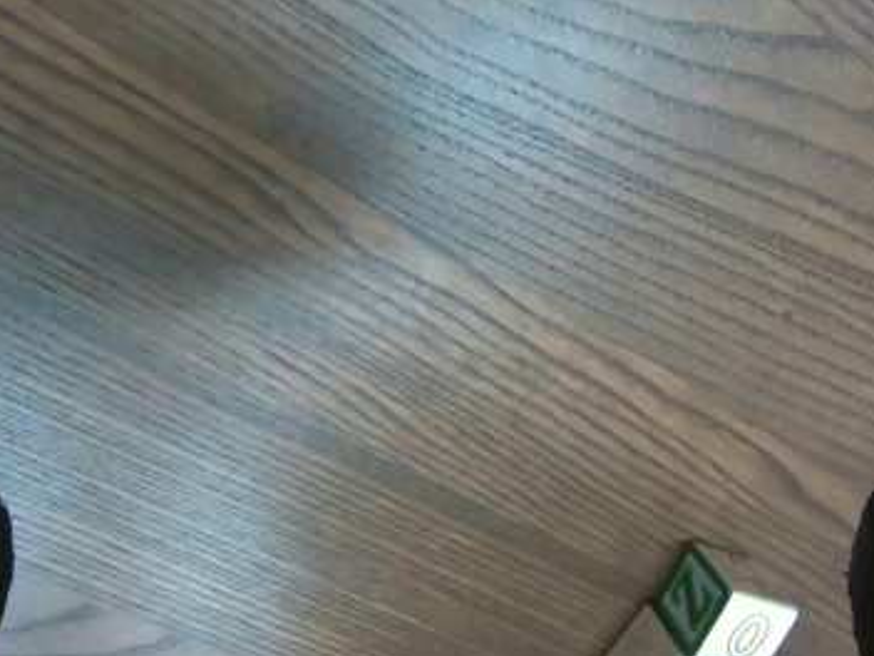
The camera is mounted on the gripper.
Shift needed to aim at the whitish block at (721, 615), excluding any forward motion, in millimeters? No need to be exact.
right by 105 millimetres; down by 165 millimetres
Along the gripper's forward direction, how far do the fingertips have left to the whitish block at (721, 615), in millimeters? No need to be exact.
122 millimetres
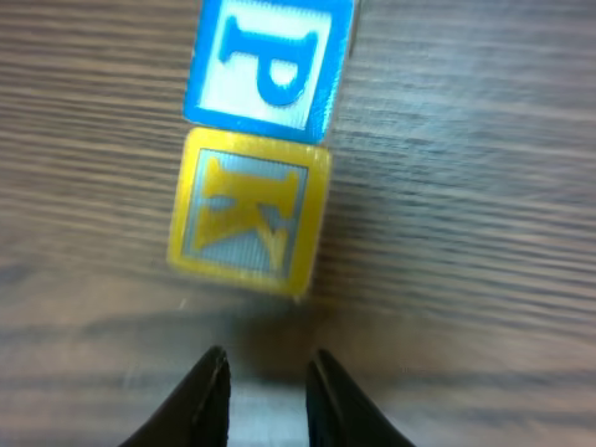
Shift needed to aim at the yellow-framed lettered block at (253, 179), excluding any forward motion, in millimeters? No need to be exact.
left by 2 millimetres; up by 45 millimetres
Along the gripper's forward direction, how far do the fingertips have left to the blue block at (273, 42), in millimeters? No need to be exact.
15 millimetres
